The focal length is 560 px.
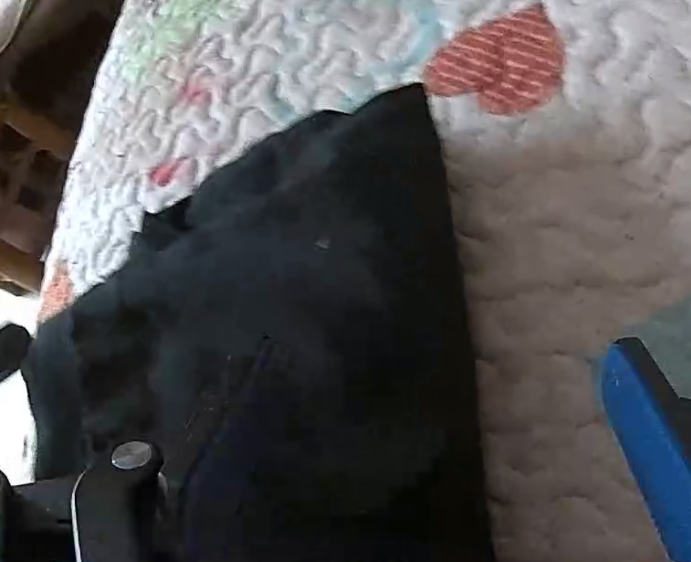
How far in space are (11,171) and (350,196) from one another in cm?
95.9

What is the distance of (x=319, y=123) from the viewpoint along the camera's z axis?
21.1 centimetres

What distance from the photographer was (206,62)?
1.045 ft

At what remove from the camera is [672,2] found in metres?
0.166

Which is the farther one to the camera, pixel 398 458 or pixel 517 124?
pixel 517 124

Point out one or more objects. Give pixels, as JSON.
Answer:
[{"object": "black pants", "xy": [310, 387]}]

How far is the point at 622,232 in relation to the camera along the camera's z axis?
0.162 meters

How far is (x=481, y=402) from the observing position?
0.565ft

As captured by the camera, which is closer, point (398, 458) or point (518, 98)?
point (398, 458)

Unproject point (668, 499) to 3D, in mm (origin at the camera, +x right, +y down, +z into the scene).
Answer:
(48, 37, 73)

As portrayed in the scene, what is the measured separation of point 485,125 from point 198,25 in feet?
0.762

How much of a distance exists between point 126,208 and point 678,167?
11.26 inches

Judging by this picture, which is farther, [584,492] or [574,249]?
[574,249]

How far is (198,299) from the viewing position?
0.193m

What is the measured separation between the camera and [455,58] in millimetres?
222

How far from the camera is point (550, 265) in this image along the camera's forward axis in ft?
0.568

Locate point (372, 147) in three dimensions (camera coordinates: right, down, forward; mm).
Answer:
(9, -44, 183)

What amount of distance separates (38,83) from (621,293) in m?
1.143
